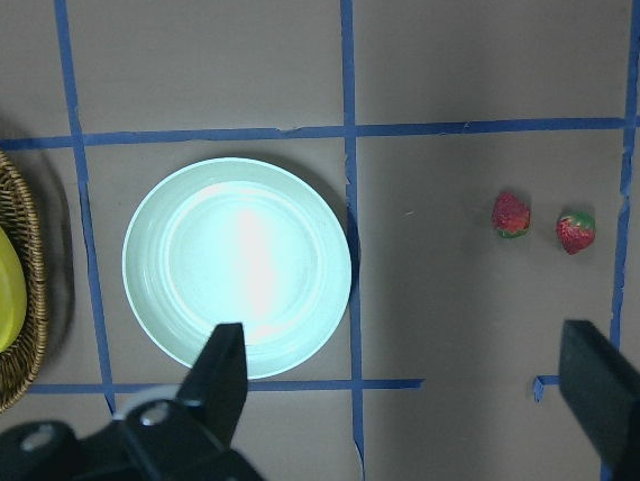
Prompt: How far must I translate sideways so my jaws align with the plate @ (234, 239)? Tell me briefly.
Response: I'd say 0.132m left.

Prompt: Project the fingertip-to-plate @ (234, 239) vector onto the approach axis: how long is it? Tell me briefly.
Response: 0.296m ahead.

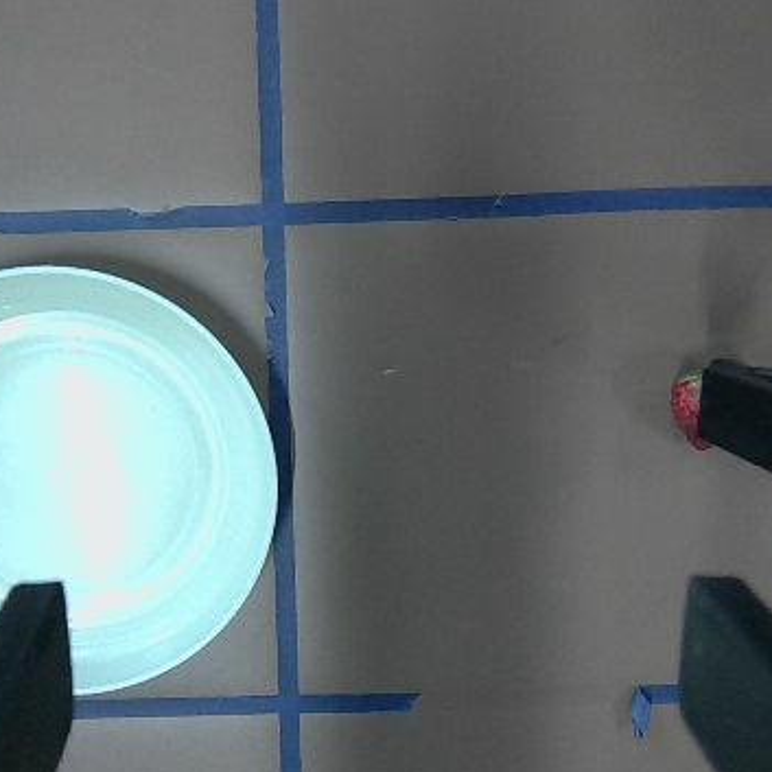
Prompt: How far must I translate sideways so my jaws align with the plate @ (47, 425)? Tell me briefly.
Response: I'd say 0.133m left.

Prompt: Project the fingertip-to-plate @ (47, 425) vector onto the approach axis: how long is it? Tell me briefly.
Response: 0.300m ahead.

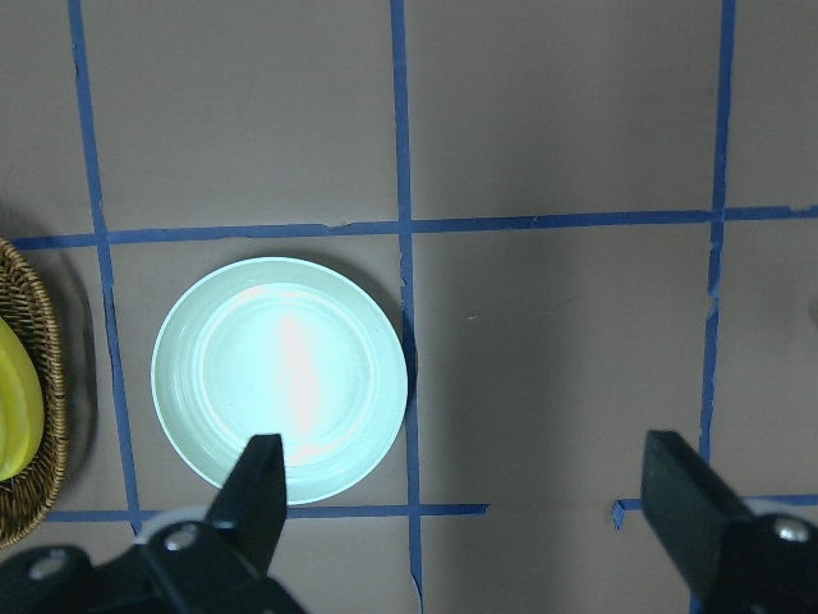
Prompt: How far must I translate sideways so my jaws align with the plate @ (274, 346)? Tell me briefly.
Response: I'd say 0.133m left.

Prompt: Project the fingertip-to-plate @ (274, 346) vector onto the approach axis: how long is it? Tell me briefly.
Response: 0.303m ahead.

